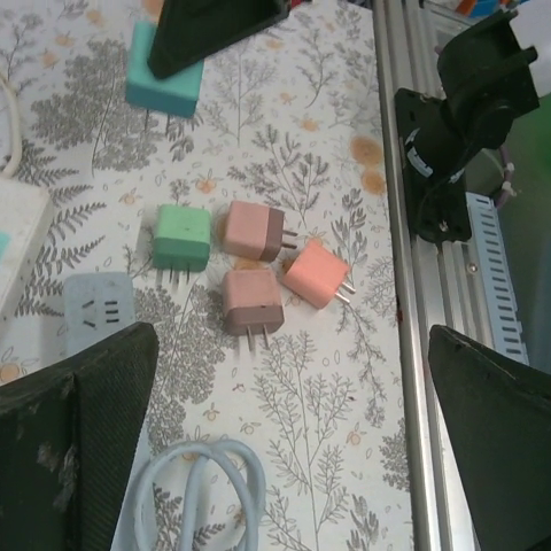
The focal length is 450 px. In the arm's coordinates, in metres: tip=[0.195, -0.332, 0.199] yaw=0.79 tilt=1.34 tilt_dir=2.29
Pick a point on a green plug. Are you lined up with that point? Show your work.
Green plug: at (183, 226)
Spot straight below the gripper: (214, 419)
Error right in the picture ≈ -0.039 m
Error up in the picture ≈ 0.136 m
Picture right, in the arm's axes = (cos(yaw), sin(yaw)) = (cos(0.79), sin(0.79)) = (0.704, 0.710)
Picture up, in the arm's axes = (-sin(yaw), cos(yaw)) = (-0.710, 0.704)
Move = error right * picture right + error up * picture up = -0.039 * (0.704, 0.710) + 0.136 * (-0.710, 0.704) = (-0.124, 0.068) m
Target = tip + move = (0.195, -0.332) + (-0.124, 0.068) = (0.071, -0.264) m
Distance to move = sqrt((-0.124)^2 + 0.068^2) = 0.141 m
Lined up (within 0.02 m)? 0.141 >= 0.02, so no
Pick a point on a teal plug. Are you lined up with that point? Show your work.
Teal plug: at (172, 96)
Spot straight below the gripper: (214, 419)
Error right in the picture ≈ -0.055 m
Error up in the picture ≈ 0.159 m
Picture right, in the arm's axes = (cos(yaw), sin(yaw)) = (cos(0.79), sin(0.79)) = (0.704, 0.710)
Picture up, in the arm's axes = (-sin(yaw), cos(yaw)) = (-0.710, 0.704)
Move = error right * picture right + error up * picture up = -0.055 * (0.704, 0.710) + 0.159 * (-0.710, 0.704) = (-0.152, 0.073) m
Target = tip + move = (0.195, -0.332) + (-0.152, 0.073) = (0.043, -0.259) m
Distance to move = sqrt((-0.152)^2 + 0.073^2) = 0.169 m
Lined up (within 0.02 m)? 0.169 >= 0.02, so no
